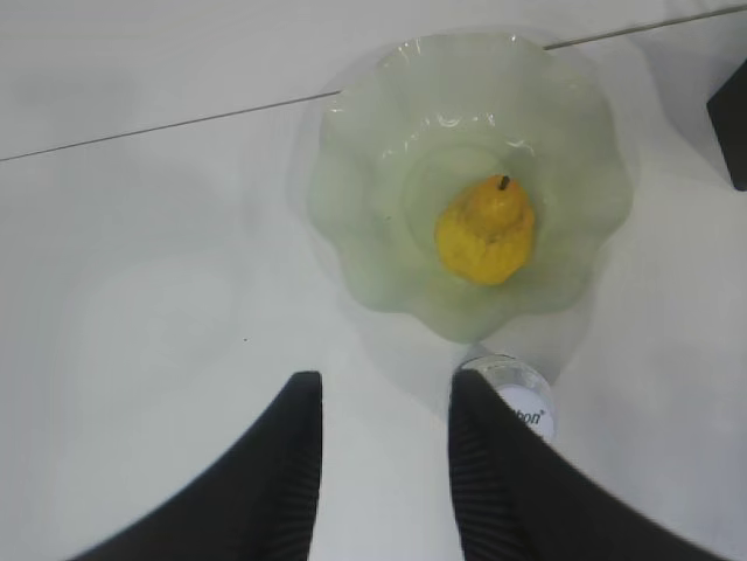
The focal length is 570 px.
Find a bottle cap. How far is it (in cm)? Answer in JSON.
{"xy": [523, 399], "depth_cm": 24.2}
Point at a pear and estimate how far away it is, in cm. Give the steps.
Position in the image: (484, 231)
Edges: (449, 271), (527, 194)
Apparent size = √((527 − 449)² + (271 − 194)²) = 110 px
Actual size ≈ 7.5 cm
Distance from the camera = focal length × actual size ÷ apparent size = 570 × 7.5 ÷ 110 = 38.9 cm
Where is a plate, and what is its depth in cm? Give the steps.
Position in the image: (349, 188)
Edges: (323, 234), (613, 127)
Apparent size = √((613 − 323)² + (234 − 127)²) = 309 px
Actual size ≈ 21.0 cm
Distance from the camera = focal length × actual size ÷ apparent size = 570 × 21.0 ÷ 309 = 38.7 cm
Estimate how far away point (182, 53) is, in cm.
50.3
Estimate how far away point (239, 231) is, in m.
0.466
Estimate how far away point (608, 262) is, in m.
0.422
